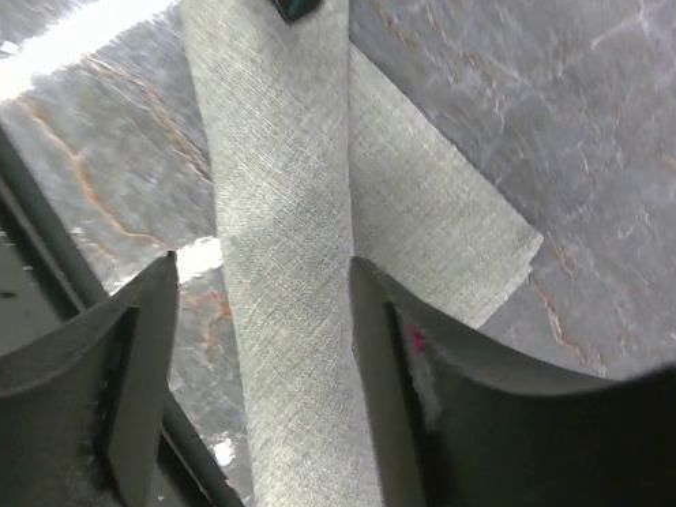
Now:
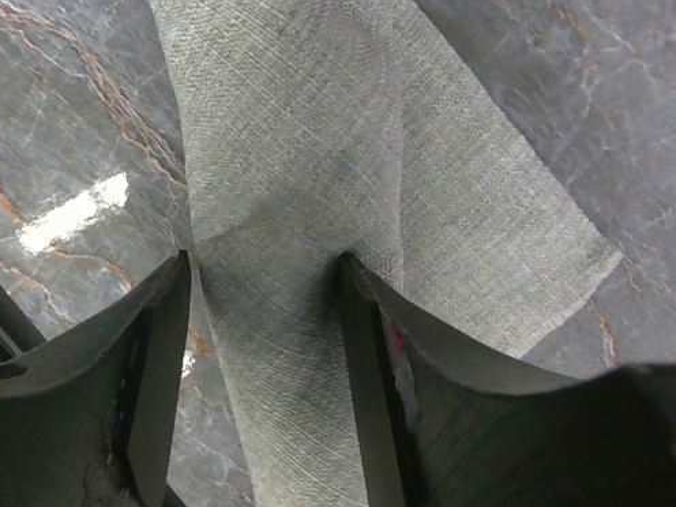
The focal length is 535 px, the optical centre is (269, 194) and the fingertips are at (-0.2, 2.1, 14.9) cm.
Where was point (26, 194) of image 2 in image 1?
[106, 188]
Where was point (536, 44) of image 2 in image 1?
[456, 82]
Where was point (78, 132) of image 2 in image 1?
[142, 146]
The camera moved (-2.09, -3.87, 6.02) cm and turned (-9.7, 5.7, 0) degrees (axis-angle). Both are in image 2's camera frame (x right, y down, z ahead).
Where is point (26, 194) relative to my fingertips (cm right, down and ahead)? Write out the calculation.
Match in image 1: (106, 188)
Lens distortion: small
Corrected for the turn = (106, 188) rotated by (9.7, -5.7, 0) degrees = (42, 94)
Parallax in y = 94 - 194 = -100 px
Pixels from centre = 94 - 194 = -100 px
Depth = (focal length · move down - pixels from centre · move ahead) / parallax = (535 · (-3.87) - (-100) · 6.02) / (-100) = (-2070.45 - (-602)) / (-100) = -1468.45 / (-100) = 14.7 cm
Right of the camera = (x - centre x) · depth / focal length = (26 - 269) · 14.7 / 535 = -6.7 cm
Down from the camera = (y - centre y) · depth / focal length = (194 - 194) · 14.7 / 535 = 0.0 cm
From the fingertips = (right, down, depth) - fingertips = (-6.7, 0.0, 14.7) - (-0.2, 2.1, 14.9) = (-6.5, -2.1, -0.2) cm
Between the fingers? no
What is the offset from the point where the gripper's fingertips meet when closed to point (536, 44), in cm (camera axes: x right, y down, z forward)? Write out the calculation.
Match in image 1: (456, 82)
Lens distortion: small
Corrected for the turn = (456, 82) rotated by (9.7, -5.7, 0) degrees = (406, -12)
Parallax in x = 406 - 536 = -130 px
Pixels from centre = 406 - 269 = 137 px
Depth = (focal length · move right - pixels from centre · move ahead) / parallax = (535 · (-2.09) - 137 · 6.02) / (-130) = (-1118.15 - 824.74) / (-130) = -1942.89 / (-130) = 14.9 cm
Right of the camera = (x - centre x) · depth / focal length = (536 - 269) · 14.9 / 535 = 7.4 cm
Down from the camera = (y - centre y) · depth / focal length = (44 - 194) · 14.9 / 535 = -4.2 cm
From the fingertips = (right, down, depth) - fingertips = (7.4, -4.2, 14.9) - (-0.2, 2.1, 14.9) = (7.6, -6.3, 0.0) cm
Between the fingers? no
